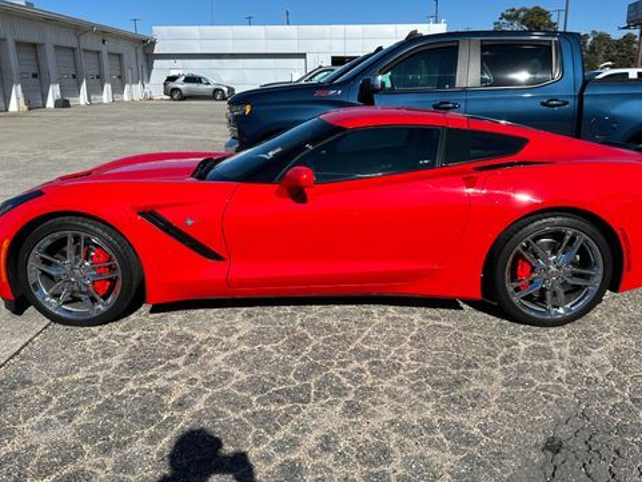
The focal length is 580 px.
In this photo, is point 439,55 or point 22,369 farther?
point 439,55

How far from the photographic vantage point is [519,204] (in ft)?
11.7

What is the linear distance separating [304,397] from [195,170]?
1.90 metres

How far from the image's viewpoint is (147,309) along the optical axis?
13.3ft

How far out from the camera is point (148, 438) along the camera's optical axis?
2.63 metres

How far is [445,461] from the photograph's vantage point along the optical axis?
96.7 inches

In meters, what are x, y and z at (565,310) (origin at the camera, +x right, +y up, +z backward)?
(1.61, -0.46, -3.74)

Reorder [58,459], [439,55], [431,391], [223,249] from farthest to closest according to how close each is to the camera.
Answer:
[439,55], [223,249], [431,391], [58,459]

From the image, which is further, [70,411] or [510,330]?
[510,330]

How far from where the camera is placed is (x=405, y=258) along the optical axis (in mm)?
3599

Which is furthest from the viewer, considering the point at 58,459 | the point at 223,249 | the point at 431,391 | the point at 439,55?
the point at 439,55

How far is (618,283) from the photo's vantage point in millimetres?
3746

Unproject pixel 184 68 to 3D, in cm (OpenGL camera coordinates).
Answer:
(-1108, 1401, -4772)

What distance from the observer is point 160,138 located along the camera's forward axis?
15798 mm

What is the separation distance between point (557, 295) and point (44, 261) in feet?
10.8

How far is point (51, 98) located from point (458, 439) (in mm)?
30985

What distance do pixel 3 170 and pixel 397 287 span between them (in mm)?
8939

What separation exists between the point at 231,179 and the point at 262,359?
116cm

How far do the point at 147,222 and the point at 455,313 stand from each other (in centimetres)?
213

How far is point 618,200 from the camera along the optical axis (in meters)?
3.59

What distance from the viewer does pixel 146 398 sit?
2948 mm

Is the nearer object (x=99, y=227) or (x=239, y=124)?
(x=99, y=227)

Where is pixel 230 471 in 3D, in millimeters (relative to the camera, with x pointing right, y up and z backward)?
(-382, -973, -2411)
